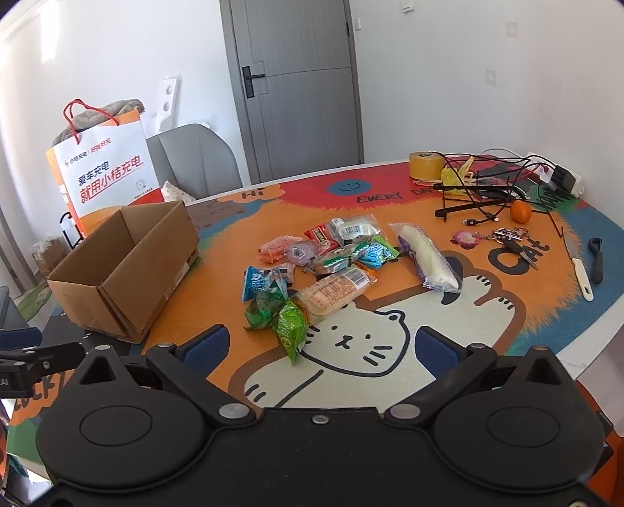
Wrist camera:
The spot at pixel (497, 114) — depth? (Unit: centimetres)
73.2
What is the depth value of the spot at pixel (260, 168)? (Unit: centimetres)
201.8
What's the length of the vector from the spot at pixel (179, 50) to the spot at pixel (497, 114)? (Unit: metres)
1.889
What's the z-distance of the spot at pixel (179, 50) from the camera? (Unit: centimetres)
140.2
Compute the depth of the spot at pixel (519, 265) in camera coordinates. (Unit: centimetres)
34.1
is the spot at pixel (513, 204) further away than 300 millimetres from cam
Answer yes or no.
Yes.
